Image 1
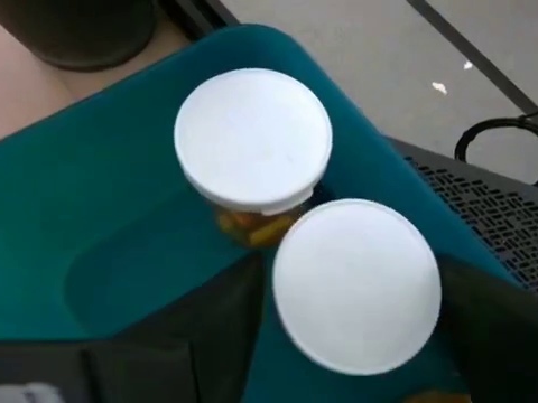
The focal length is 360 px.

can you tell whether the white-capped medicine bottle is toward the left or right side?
right

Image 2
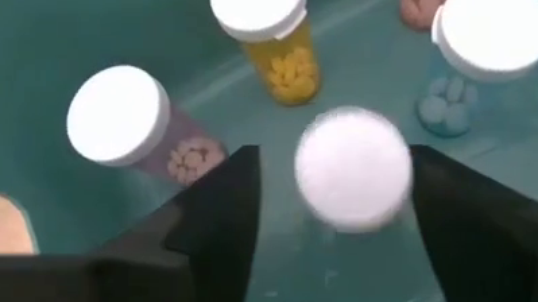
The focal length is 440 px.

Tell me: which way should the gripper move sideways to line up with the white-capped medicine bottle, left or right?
left

